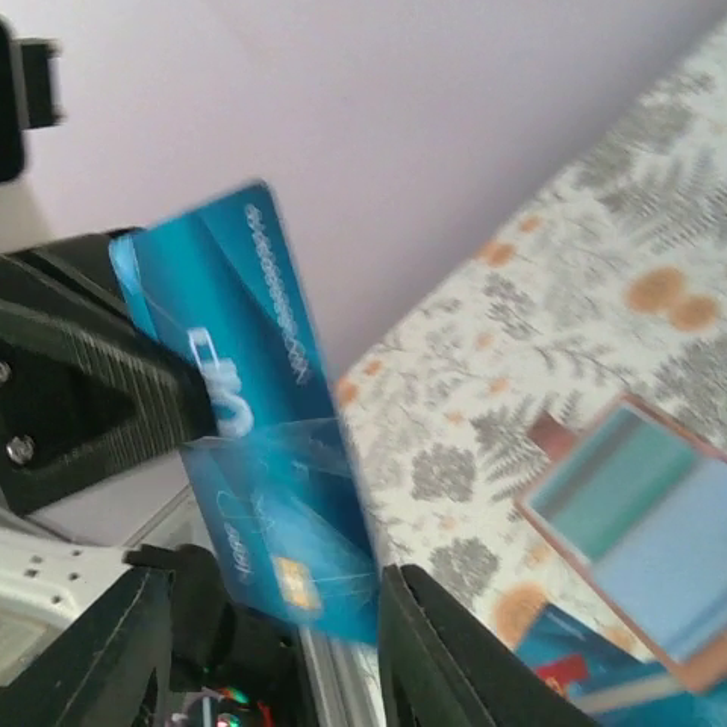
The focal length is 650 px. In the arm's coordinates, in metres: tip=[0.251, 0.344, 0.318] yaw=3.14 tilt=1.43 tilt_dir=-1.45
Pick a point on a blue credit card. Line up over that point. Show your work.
Blue credit card: pixel (206, 276)
Going straight down, the gripper lands: right of the picture
Offset right in the picture: about 0.011 m, after correcting for the viewing angle (in raw pixels, the point is left of the landing spot)
Offset up in the picture: about 0.044 m
Picture right, in the arm's axes = (cos(yaw), sin(yaw)) = (cos(3.14), sin(3.14)) = (-1.000, 0.002)
Picture up, in the arm's axes = (-sin(yaw), cos(yaw)) = (-0.002, -1.000)
Move = offset right * picture right + offset up * picture up = 0.011 * (-1.000, 0.002) + 0.044 * (-0.002, -1.000) = (-0.011, -0.044) m
New position = tip + move = (0.251, 0.344) + (-0.011, -0.044) = (0.240, 0.300) m
Distance to move = sqrt((-0.011)^2 + (-0.044)^2) = 0.045 m
Lined up already (within 0.02 m)? 0.045 >= 0.02, so no
